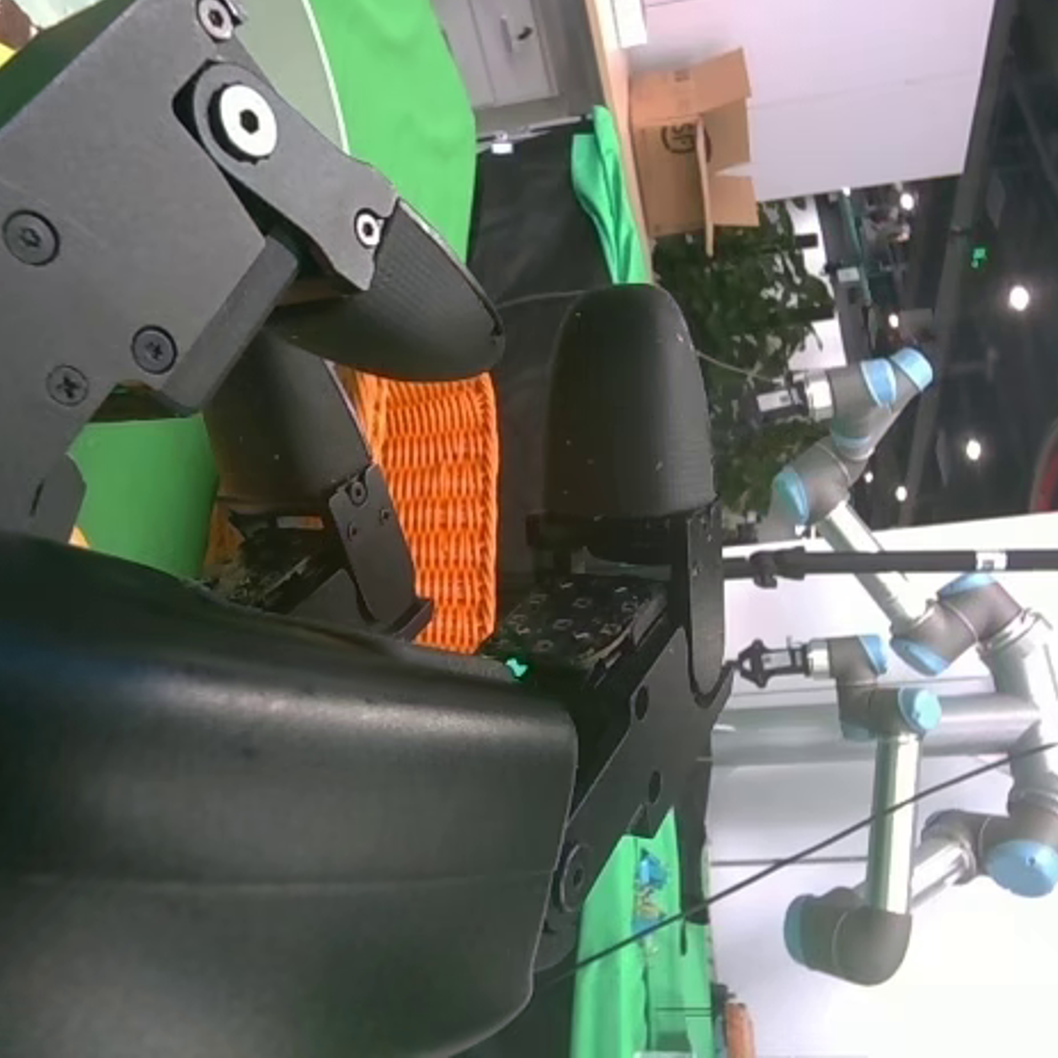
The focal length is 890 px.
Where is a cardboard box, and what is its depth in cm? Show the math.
Pixel: (691, 110)
Edges: (687, 70), (698, 230)
Size in the image = sqrt((698 - 687)**2 + (230 - 70)**2) = 160 px
True size ~ 45.2 cm
Distance from the camera = focal length * true size / size in the image = 890 * 45.2 / 160 = 251.4 cm
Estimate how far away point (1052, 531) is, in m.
2.13
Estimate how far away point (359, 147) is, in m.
0.62
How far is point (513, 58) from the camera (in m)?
2.33
